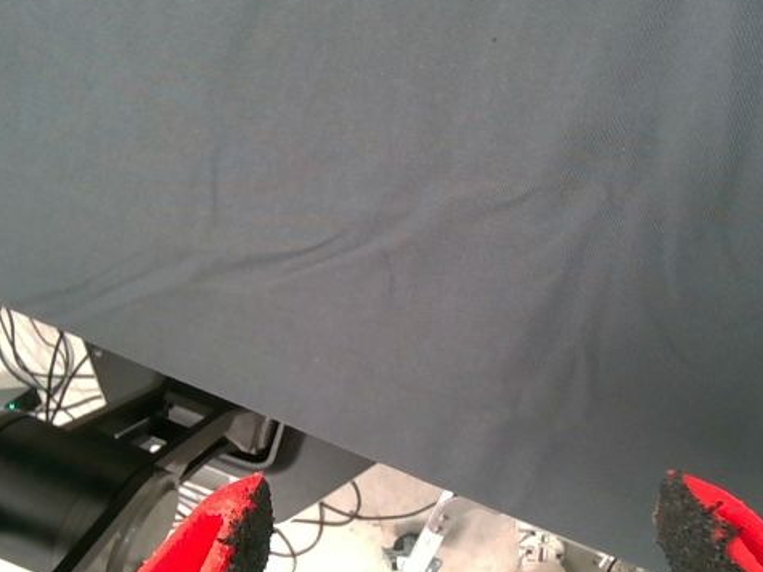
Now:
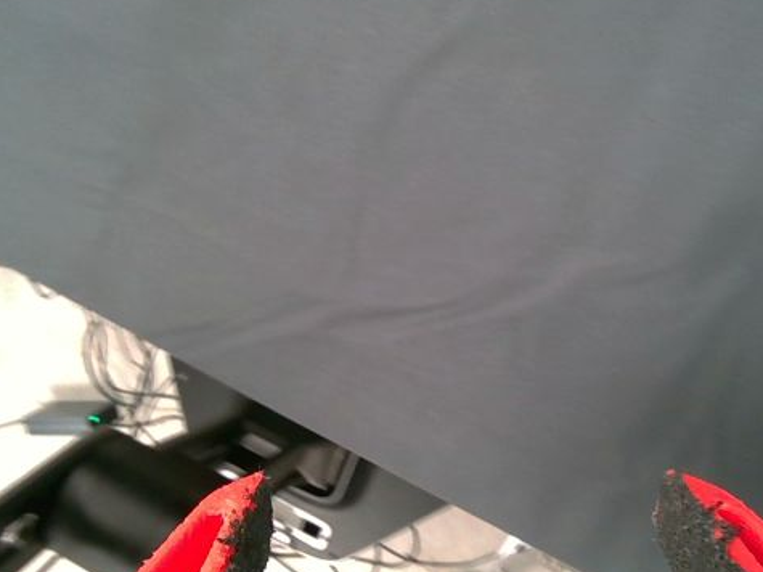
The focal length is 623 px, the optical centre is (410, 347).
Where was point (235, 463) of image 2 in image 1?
[160, 436]
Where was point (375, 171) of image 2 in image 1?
[229, 111]
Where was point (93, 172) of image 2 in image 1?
out of view
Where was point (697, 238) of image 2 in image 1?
[554, 161]
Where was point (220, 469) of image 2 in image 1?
[146, 445]
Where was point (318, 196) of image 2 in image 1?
[174, 142]
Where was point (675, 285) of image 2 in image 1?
[537, 210]
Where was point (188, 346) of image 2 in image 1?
[59, 311]
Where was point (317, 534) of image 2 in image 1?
hidden
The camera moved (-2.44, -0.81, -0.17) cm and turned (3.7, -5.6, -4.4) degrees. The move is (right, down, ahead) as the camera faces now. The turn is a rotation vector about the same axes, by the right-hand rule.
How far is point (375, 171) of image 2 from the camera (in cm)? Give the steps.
Same point in image 1: (229, 111)
Lens distortion: small
Corrected for the turn = (229, 111) rotated by (-3.7, 5.6, 4.4) degrees = (313, 150)
Disparity in x = 313 − 375 = -62 px
Pixels from centre = 313 − 410 = -97 px
Depth = (focal length × move right − pixels from centre × move ahead) / disparity = (623 × (-2.44) − (-97) × (-0.17)) / (-62) = (-1520.12 − 16.49) / (-62) = -1536.61 / (-62) = 24.8 cm
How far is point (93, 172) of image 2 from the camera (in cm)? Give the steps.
Same point in image 1: out of view, so can't triangulate
Depth by eye ≈ 28.1 cm
